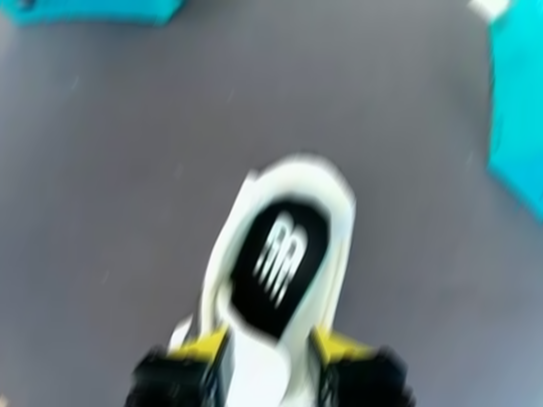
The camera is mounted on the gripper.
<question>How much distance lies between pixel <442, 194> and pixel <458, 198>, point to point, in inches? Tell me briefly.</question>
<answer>Around 1 inch.</answer>
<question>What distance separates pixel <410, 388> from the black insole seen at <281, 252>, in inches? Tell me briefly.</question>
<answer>~9 inches</answer>
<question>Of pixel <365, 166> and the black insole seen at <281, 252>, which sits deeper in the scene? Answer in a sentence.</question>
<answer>I'd go with pixel <365, 166>.</answer>
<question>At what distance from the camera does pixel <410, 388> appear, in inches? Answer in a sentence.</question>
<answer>I'd estimate 9 inches.</answer>
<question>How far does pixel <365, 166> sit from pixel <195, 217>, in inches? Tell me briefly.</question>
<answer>Looks like 6 inches.</answer>
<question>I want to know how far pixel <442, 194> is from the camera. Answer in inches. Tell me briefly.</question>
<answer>Roughly 10 inches.</answer>
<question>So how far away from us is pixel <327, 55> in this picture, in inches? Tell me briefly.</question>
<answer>About 10 inches from the camera.</answer>
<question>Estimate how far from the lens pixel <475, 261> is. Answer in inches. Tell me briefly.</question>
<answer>10 inches from the camera.</answer>
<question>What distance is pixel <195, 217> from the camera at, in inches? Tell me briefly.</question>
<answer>About 9 inches from the camera.</answer>
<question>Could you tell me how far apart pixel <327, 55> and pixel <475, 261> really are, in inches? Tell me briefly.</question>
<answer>About 11 inches apart.</answer>
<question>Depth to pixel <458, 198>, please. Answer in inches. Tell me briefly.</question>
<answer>About 10 inches from the camera.</answer>
